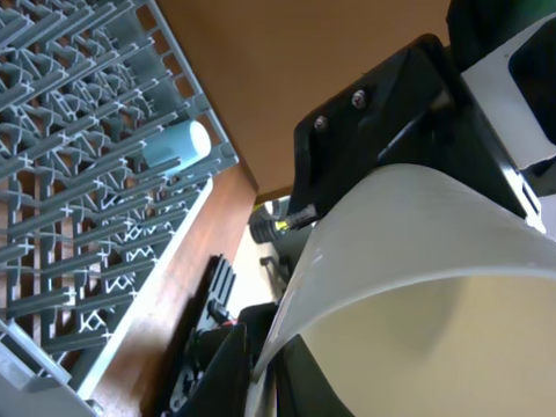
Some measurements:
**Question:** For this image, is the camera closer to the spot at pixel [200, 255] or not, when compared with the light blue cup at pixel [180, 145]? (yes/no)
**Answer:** No

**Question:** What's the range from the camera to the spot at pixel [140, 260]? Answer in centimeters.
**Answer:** 49.5 cm

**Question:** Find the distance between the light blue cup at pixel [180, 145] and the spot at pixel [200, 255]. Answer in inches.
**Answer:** 8.5 in

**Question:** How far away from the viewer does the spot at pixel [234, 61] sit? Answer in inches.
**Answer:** 34.0 in

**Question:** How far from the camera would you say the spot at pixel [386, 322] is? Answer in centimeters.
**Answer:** 12.8 cm

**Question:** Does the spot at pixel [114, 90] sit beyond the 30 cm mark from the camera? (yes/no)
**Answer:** Yes

